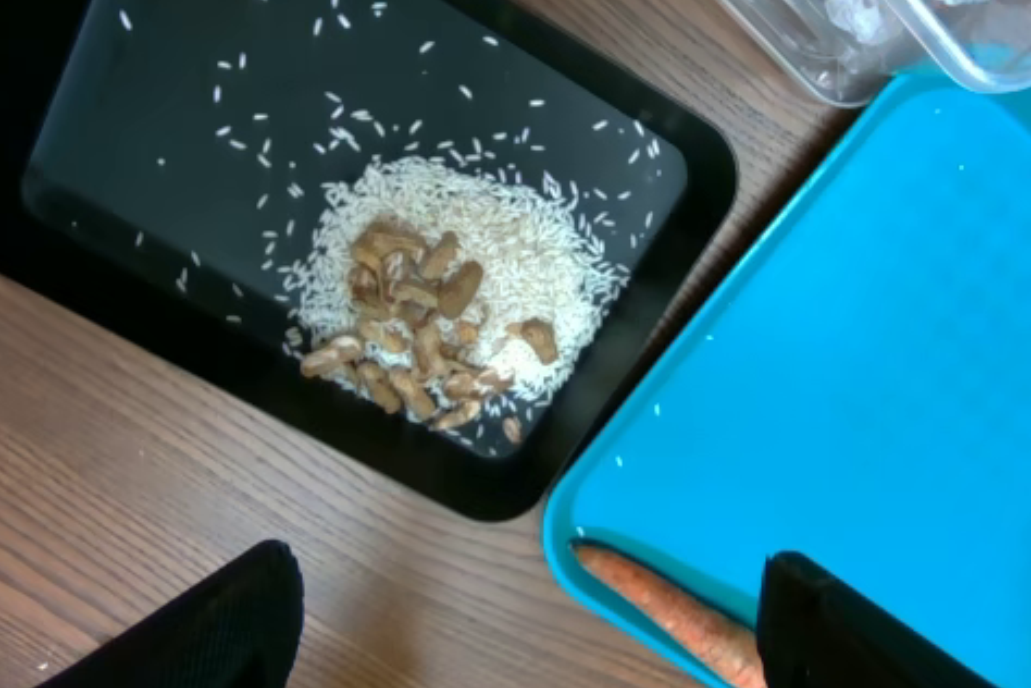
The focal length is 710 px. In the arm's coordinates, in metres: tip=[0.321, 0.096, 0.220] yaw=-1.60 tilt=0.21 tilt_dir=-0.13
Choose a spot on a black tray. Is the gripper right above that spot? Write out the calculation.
Black tray: at (88, 183)
Going straight down, the gripper lands at: (520, 284)
Gap right in the image ≈ -0.186 m
Gap up in the image ≈ 0.042 m
Image right, in the arm's axes = (cos(yaw), sin(yaw)) = (cos(-1.60), sin(-1.60)) = (-0.029, -1.000)
Image up, in the arm's axes = (-sin(yaw), cos(yaw)) = (1.000, -0.029)
Move = gap right * image right + gap up * image up = -0.186 * (-0.029, -1.000) + 0.042 * (1.000, -0.029) = (0.047, 0.185) m
New position = tip + move = (0.321, 0.096) + (0.047, 0.185) = (0.368, 0.281) m
Length of the move = sqrt(0.047^2 + 0.185^2) = 0.191 m
Lined up (within 0.02 m)? 0.191 >= 0.02, so no
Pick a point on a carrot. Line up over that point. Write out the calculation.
Carrot: at (716, 641)
Going straight down, the gripper lands at: (520, 284)
Gap right in the image ≈ 0.095 m
Gap up in the image ≈ -0.170 m
Image right, in the arm's axes = (cos(yaw), sin(yaw)) = (cos(-1.60), sin(-1.60)) = (-0.029, -1.000)
Image up, in the arm's axes = (-sin(yaw), cos(yaw)) = (1.000, -0.029)
Move = gap right * image right + gap up * image up = 0.095 * (-0.029, -1.000) + (-0.170) * (1.000, -0.029) = (-0.173, -0.090) m
New position = tip + move = (0.321, 0.096) + (-0.173, -0.090) = (0.148, 0.006) m
Length of the move = sqrt((-0.173)^2 + (-0.090)^2) = 0.195 m
Lined up before the move (within 0.02 m)? 0.195 >= 0.02, so no
